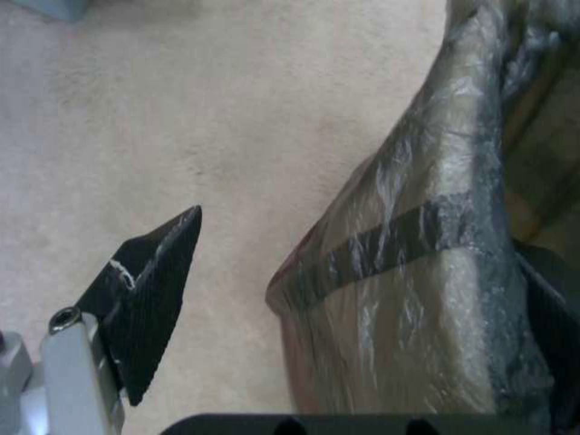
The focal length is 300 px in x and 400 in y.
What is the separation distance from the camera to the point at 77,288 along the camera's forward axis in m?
0.266

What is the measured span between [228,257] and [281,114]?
0.141m

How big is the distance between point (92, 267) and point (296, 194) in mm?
204

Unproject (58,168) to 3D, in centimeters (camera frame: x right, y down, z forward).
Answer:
(-23.0, -3.8, 29.0)

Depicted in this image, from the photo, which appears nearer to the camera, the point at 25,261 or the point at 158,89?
the point at 25,261

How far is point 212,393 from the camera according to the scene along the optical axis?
0.859 ft

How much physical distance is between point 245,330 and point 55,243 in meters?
0.187

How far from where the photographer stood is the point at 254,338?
0.279 m

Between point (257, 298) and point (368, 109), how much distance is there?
219 mm

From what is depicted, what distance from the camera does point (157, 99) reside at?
0.326 m

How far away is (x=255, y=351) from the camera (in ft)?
0.906

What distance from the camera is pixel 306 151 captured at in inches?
13.28

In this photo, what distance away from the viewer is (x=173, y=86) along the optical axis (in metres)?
0.333

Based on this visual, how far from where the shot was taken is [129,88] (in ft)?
1.063

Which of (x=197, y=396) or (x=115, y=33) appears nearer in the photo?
(x=197, y=396)

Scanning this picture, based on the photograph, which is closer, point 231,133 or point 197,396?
point 197,396

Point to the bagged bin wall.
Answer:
(422, 290)

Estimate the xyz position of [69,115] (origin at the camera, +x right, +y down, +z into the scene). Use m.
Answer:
(-0.231, -0.082, 0.305)
